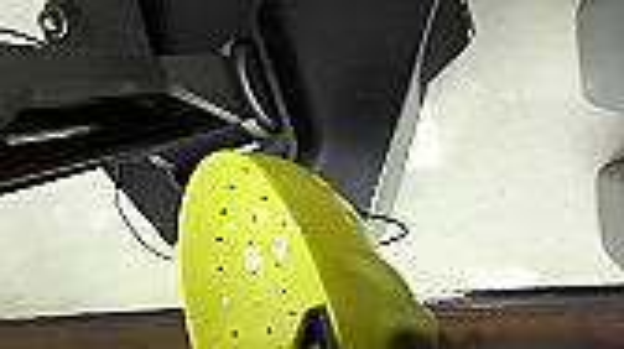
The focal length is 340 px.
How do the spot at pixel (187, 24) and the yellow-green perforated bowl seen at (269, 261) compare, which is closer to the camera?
yellow-green perforated bowl seen at (269, 261)
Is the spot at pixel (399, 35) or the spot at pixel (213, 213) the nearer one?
spot at pixel (213, 213)
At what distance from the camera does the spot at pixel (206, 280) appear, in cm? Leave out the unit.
20.7
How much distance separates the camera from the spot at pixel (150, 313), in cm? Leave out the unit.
111.7
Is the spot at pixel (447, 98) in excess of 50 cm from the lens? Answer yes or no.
yes
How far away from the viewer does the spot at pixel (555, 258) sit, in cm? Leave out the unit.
67.4
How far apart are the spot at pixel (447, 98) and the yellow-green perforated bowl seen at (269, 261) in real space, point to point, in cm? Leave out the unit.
58.8
